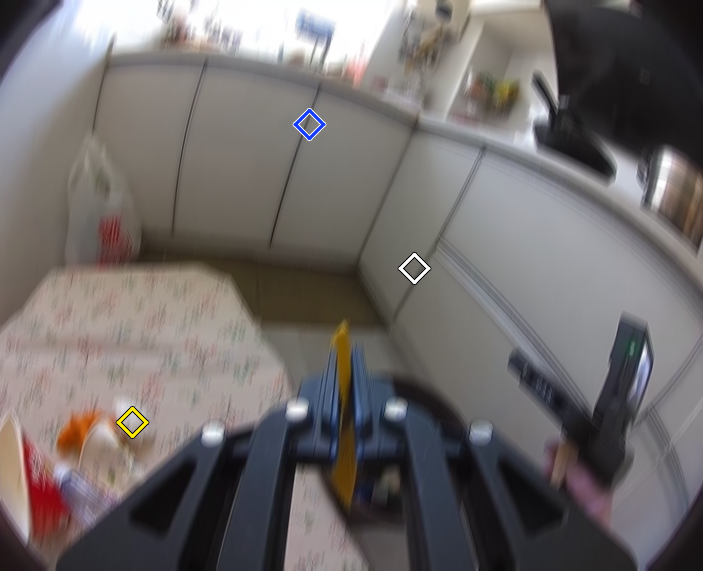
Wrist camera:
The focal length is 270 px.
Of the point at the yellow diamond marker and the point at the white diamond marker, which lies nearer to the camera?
The point at the yellow diamond marker
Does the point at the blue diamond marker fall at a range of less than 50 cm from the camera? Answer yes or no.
No
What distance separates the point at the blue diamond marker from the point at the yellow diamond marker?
94.1 cm
